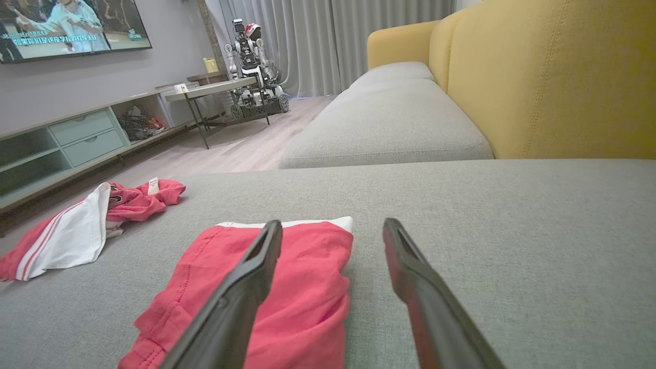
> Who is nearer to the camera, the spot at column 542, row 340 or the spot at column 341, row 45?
the spot at column 542, row 340
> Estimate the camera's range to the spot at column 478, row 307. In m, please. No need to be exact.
roughly 0.2 m
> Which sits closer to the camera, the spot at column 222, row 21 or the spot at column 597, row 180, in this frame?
the spot at column 597, row 180
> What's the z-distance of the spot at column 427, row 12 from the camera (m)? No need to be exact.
roughly 2.6 m
